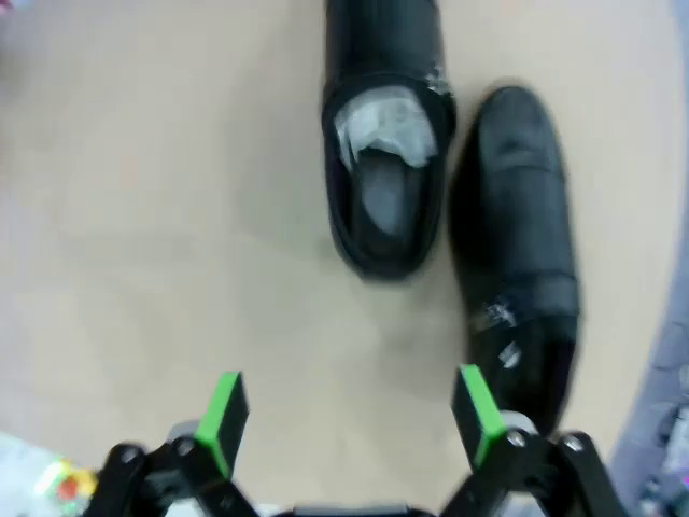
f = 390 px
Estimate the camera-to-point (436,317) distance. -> 328mm
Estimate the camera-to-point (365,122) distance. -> 200mm
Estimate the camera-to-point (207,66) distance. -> 278mm
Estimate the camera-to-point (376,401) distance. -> 353mm
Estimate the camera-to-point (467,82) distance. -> 275mm
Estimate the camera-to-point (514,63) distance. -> 268mm
